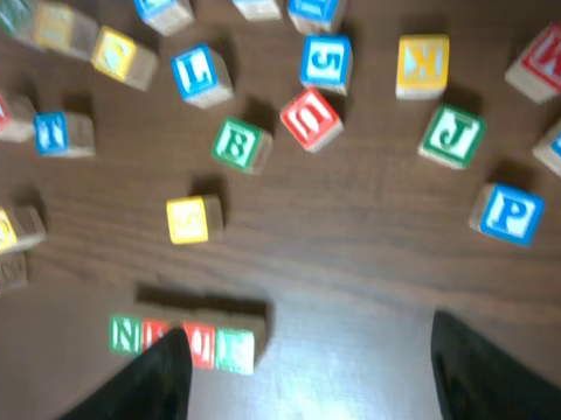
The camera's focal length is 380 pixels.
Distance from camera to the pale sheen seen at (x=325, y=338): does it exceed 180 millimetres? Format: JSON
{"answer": true}

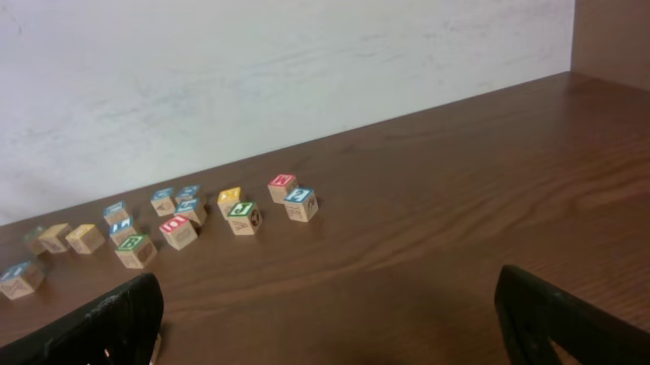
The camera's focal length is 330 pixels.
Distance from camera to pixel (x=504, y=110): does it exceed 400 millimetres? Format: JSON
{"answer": true}

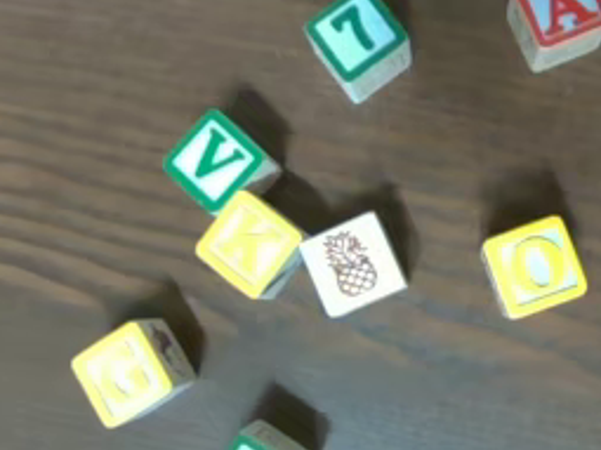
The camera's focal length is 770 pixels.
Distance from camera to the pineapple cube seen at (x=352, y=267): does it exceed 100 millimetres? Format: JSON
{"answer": true}

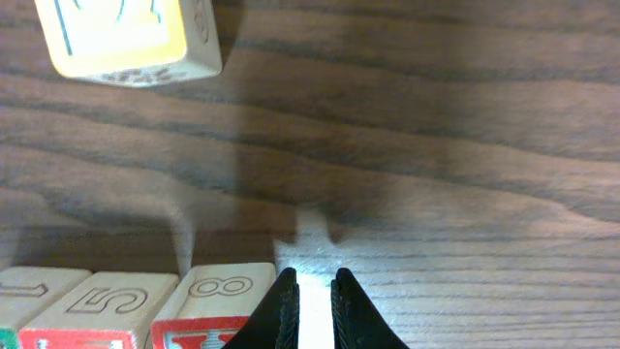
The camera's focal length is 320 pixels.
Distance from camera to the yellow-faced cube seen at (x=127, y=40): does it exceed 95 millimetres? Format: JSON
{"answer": false}

